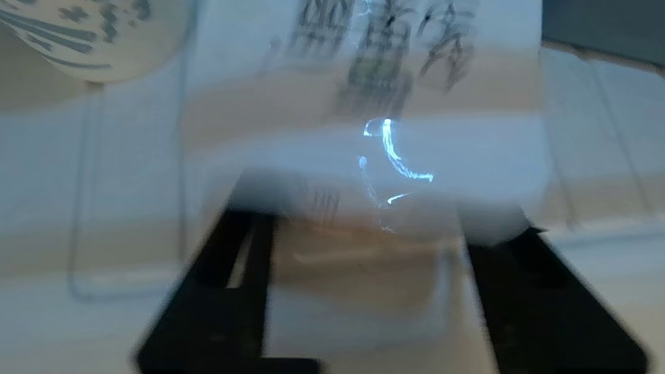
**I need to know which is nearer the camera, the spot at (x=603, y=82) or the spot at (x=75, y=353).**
spot at (x=75, y=353)

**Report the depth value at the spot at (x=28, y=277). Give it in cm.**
13.2

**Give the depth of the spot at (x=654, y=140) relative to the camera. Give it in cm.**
14.4

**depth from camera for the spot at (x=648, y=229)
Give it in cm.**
13.4

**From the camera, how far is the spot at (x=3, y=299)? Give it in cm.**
13.1

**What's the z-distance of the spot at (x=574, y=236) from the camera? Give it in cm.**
13.4

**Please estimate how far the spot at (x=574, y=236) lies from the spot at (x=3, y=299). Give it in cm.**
19.3

